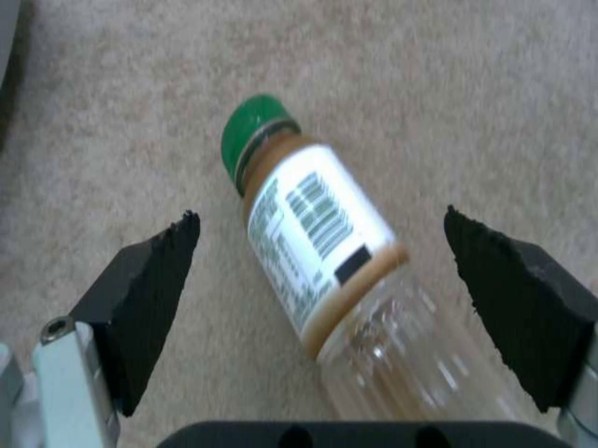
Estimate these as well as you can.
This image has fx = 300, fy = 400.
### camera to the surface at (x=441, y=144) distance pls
177 mm.

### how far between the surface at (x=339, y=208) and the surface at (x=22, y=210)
198 mm.

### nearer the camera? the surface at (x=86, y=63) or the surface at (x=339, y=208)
The surface at (x=339, y=208).

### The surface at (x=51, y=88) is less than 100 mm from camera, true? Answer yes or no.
No.

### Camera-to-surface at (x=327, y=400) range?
135 mm.

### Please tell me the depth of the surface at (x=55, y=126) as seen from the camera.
209 mm.

